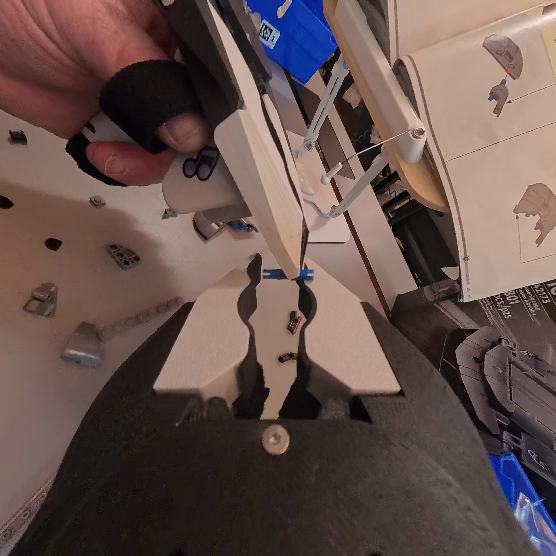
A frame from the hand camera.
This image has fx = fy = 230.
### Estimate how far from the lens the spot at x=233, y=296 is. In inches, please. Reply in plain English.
Roughly 3.8 inches.

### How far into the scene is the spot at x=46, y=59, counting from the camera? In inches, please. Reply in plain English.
Estimated at 3.8 inches.

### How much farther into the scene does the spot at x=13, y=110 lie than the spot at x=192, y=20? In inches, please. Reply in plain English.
Depth difference is 1.8 inches.

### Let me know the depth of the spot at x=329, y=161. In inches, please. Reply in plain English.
The depth is 19.5 inches.

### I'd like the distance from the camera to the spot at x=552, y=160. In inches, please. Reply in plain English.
Depth: 7.8 inches.

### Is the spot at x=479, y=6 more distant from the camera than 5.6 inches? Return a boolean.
True

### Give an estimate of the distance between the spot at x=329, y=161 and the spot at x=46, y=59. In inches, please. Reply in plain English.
My estimate is 18.7 inches.

